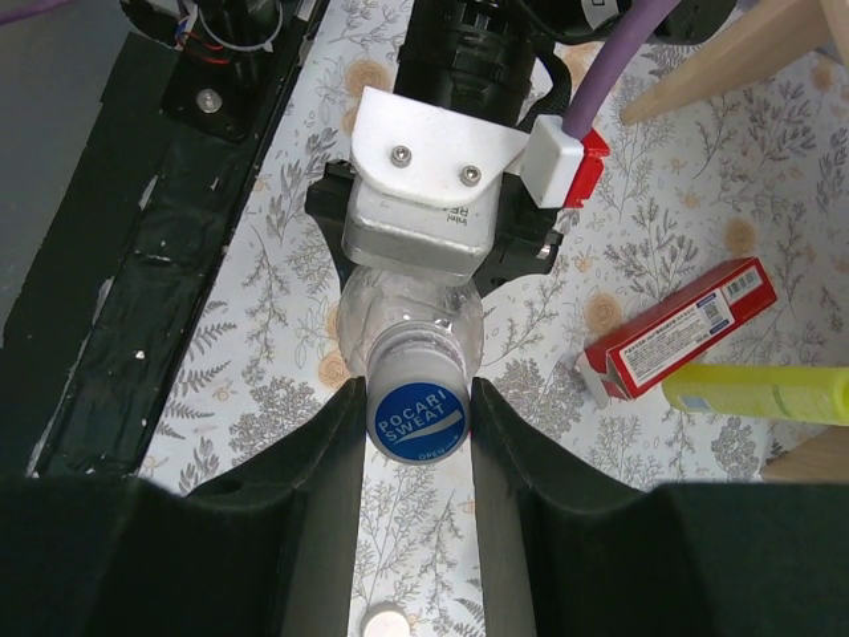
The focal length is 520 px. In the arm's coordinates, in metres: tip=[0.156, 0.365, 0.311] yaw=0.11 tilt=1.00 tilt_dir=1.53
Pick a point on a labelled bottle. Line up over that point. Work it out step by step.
Labelled bottle: pixel (411, 332)
Spot straight below the gripper: (420, 391)
Offset right in the picture ≈ -0.001 m
Offset up in the picture ≈ 0.017 m
Picture right, in the arm's axes = (cos(yaw), sin(yaw)) = (cos(0.11), sin(0.11)) = (0.994, 0.110)
Picture up, in the arm's axes = (-sin(yaw), cos(yaw)) = (-0.110, 0.994)
Move = offset right × picture right + offset up × picture up = -0.001 × (0.994, 0.110) + 0.017 × (-0.110, 0.994) = (-0.003, 0.017) m
New position = tip + move = (0.156, 0.365) + (-0.003, 0.017) = (0.153, 0.382) m
Distance to move = √((-0.003)² + 0.017²) = 0.017 m
Lined up already (within 0.02 m)? 0.017 < 0.02, so yes
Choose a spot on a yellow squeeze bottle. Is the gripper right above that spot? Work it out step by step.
Yellow squeeze bottle: pixel (805, 394)
Spot straight below the gripper: (420, 391)
Offset right in the picture ≈ 0.310 m
Offset up in the picture ≈ -0.005 m
Picture right, in the arm's axes = (cos(yaw), sin(yaw)) = (cos(0.11), sin(0.11)) = (0.994, 0.110)
Picture up, in the arm's axes = (-sin(yaw), cos(yaw)) = (-0.110, 0.994)
Move = offset right × picture right + offset up × picture up = 0.310 × (0.994, 0.110) + (-0.005) × (-0.110, 0.994) = (0.309, 0.029) m
New position = tip + move = (0.156, 0.365) + (0.309, 0.029) = (0.465, 0.394) m
Distance to move = √(0.309² + 0.029²) = 0.310 m
Lined up (within 0.02 m)? 0.310 ≥ 0.02, so no
